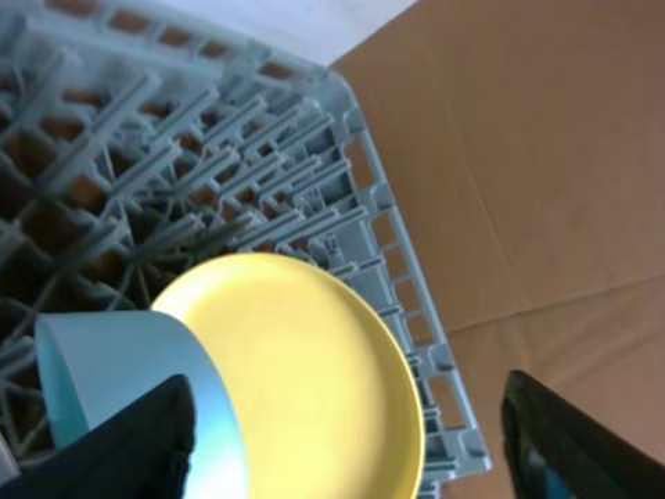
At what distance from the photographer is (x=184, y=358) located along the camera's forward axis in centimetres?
16.8

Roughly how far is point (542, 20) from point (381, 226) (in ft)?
0.939

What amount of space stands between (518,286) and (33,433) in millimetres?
473

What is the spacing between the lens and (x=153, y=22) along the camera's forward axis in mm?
321

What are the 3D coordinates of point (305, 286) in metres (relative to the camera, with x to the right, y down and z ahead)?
(-0.017, 0.023, 0.284)

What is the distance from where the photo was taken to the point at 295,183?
496 millimetres

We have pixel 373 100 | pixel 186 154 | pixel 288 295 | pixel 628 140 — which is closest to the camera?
pixel 288 295

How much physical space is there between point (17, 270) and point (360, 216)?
1.090ft

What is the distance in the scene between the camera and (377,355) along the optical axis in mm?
283

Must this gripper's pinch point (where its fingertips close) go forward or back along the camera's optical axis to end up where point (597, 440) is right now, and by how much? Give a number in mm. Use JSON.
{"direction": "back", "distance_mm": 30}

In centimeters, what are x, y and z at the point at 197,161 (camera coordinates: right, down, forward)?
(-11.7, -7.7, 39.2)

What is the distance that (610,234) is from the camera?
0.463m

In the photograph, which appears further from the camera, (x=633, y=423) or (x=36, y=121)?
(x=633, y=423)

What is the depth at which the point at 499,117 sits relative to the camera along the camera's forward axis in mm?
518

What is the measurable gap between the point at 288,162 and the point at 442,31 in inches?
10.27

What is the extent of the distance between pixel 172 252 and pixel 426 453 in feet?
1.142

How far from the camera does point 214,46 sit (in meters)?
0.380

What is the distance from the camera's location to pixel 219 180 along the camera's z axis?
0.423 m

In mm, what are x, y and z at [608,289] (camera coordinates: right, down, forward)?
(293, 42, 468)

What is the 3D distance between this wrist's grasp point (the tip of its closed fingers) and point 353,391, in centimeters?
19.5

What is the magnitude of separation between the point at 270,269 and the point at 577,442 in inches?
8.88

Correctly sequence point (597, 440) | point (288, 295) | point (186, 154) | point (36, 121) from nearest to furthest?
point (597, 440)
point (288, 295)
point (36, 121)
point (186, 154)

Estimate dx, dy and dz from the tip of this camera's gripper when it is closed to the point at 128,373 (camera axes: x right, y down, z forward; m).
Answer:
(-0.071, 0.008, 0.060)

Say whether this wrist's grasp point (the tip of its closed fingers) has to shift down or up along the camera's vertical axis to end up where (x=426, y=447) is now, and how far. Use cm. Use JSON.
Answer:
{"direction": "down", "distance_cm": 18.4}

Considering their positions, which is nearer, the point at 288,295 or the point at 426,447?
the point at 288,295

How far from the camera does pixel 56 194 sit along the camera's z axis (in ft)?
0.992

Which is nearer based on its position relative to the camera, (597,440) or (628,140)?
(597,440)
